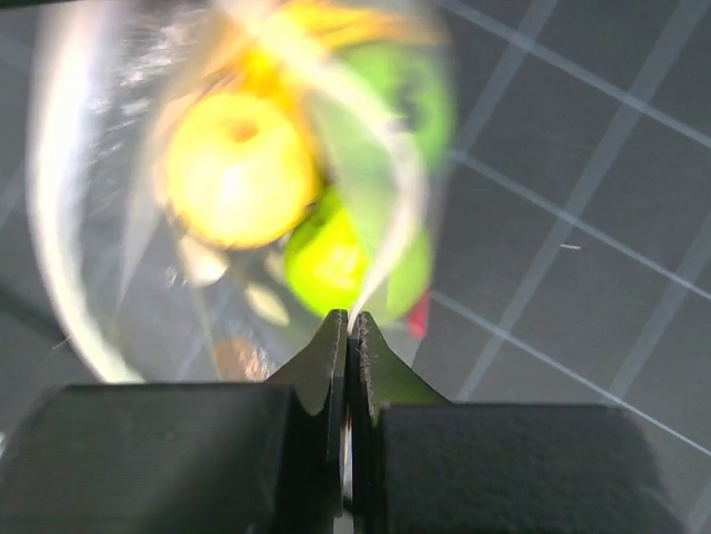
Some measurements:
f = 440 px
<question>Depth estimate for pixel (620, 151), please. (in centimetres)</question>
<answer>35.0 cm.</answer>
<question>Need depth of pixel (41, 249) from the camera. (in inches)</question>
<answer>14.6 in.</answer>
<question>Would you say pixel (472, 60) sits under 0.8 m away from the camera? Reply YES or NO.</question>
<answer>YES.</answer>
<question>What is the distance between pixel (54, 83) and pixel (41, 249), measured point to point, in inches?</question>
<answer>5.6 in.</answer>
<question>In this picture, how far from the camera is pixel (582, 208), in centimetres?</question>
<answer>35.2 cm.</answer>
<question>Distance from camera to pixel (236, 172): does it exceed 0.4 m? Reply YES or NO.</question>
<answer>NO.</answer>
